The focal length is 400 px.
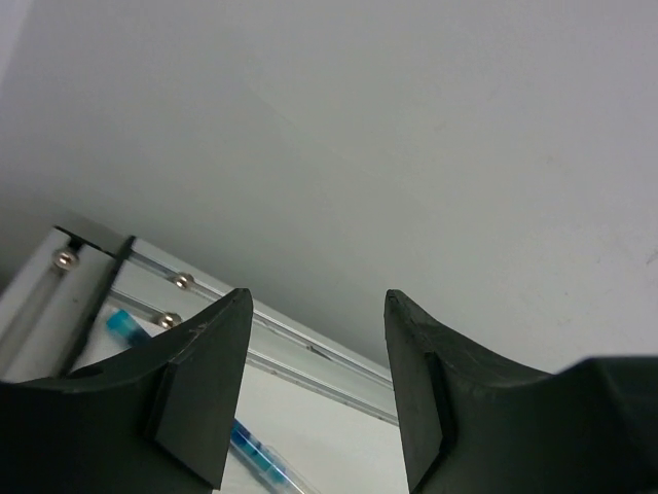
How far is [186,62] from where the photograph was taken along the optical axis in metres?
0.191

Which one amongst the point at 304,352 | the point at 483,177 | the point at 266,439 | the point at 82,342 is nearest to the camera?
the point at 82,342

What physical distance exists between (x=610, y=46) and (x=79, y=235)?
32.0cm

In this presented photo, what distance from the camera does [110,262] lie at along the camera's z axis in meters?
0.246

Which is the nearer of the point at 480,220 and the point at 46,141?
the point at 46,141

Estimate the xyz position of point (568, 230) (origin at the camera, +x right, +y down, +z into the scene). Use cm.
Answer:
(16.0, -1.5, 27.0)

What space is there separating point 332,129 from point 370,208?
0.059 meters

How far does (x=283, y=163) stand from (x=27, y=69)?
131 millimetres

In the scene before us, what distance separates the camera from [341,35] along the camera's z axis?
184mm

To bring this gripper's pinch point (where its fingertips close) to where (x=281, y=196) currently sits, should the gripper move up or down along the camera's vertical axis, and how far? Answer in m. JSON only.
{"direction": "up", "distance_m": 0.051}

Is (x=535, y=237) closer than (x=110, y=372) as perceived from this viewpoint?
No

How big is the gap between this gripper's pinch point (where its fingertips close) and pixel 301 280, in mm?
152

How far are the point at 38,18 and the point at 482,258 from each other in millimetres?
285

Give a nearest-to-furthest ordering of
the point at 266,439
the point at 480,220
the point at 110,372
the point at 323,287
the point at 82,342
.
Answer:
the point at 110,372 → the point at 82,342 → the point at 266,439 → the point at 480,220 → the point at 323,287

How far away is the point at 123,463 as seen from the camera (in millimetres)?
64

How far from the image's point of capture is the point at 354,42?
7.32 inches

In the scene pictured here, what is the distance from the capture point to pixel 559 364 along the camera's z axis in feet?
1.288

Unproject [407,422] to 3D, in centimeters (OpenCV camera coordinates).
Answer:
(1.9, 4.4, 10.3)

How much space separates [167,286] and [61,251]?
6.4cm

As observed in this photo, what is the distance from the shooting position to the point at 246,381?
0.705 feet

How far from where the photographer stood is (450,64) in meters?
0.193

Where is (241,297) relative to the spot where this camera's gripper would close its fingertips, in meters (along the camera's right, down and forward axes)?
(-0.025, -0.001, -0.015)

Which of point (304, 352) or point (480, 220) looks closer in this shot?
point (480, 220)

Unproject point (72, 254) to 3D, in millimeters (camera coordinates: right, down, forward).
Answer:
(-152, 1, 233)

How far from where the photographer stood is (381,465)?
254 millimetres

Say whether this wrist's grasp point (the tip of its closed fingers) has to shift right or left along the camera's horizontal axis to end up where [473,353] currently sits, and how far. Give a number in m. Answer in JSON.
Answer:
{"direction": "right", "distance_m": 0.035}

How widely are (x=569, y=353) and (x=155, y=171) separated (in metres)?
0.388
